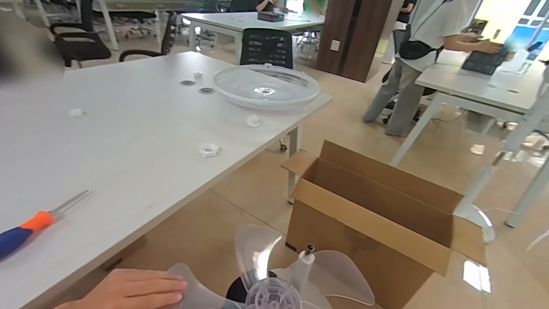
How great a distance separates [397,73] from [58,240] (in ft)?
9.415

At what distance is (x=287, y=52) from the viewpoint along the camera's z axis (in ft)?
7.042

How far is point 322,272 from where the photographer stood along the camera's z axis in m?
1.100

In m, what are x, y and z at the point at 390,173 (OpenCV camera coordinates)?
(0.549, 0.091, 1.160)

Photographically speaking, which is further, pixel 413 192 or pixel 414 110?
pixel 414 110

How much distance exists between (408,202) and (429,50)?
1.730 m

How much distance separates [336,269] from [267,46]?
6.307 feet

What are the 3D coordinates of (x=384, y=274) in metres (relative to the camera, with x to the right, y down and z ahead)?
(0.488, 0.533, 1.087)

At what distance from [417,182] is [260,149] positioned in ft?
2.526

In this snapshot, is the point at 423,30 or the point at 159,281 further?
the point at 423,30

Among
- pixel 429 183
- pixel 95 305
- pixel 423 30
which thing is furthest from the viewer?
pixel 423 30

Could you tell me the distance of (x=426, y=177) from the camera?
201.8cm

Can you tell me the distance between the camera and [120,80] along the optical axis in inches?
52.48

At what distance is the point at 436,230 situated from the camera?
1008 millimetres

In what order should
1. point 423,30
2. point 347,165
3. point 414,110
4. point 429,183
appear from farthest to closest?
1. point 414,110
2. point 423,30
3. point 347,165
4. point 429,183

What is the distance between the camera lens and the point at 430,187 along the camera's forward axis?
1.070 m

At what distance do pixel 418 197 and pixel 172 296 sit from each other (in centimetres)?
107.3

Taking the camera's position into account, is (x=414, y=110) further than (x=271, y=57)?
Yes

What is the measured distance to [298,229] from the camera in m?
1.245

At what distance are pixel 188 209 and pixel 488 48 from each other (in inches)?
100.98

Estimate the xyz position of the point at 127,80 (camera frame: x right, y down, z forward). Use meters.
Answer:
(-0.811, -0.407, 1.351)

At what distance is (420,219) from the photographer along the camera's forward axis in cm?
106.2

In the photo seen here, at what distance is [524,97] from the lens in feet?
5.448
